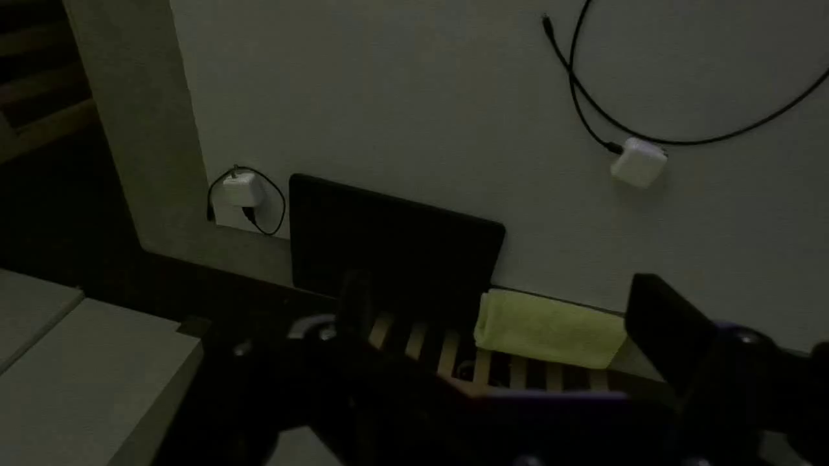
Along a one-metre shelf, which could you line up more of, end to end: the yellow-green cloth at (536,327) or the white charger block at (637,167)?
the white charger block
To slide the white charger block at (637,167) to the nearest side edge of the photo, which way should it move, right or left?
right
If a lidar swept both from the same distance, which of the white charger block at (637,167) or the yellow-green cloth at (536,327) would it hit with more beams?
the yellow-green cloth
